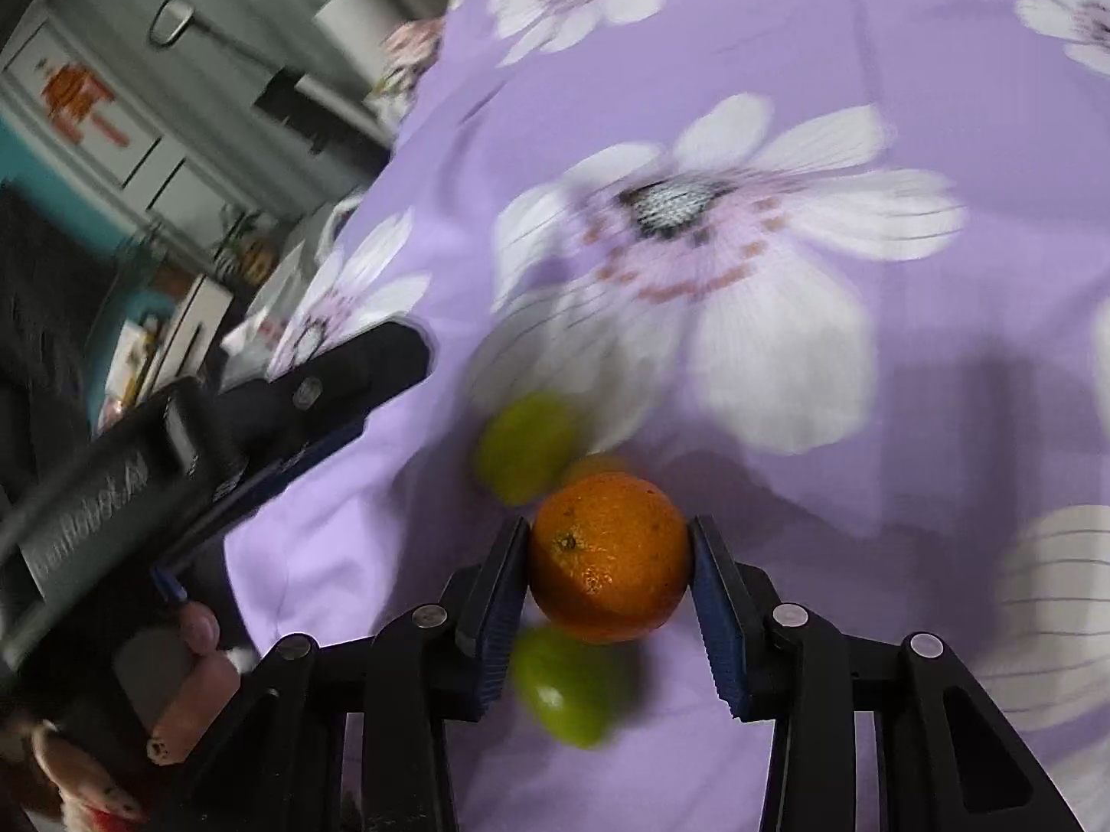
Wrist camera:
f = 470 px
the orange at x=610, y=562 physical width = 38 mm
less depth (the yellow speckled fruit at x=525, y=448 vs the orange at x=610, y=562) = The orange
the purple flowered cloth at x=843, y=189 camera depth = 155 mm
